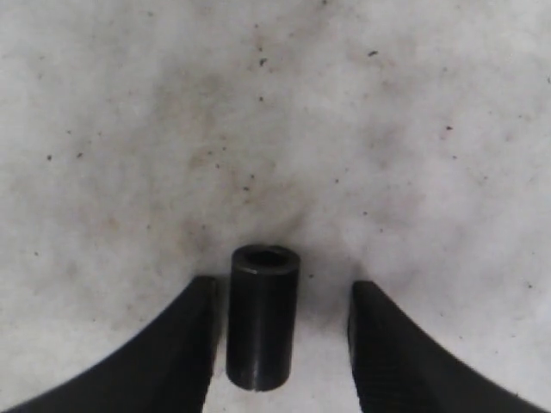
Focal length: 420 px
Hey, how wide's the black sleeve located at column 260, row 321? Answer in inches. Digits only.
0.6
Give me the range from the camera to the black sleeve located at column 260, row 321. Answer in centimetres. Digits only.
10.0
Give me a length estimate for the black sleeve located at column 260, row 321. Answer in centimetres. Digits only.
3.5
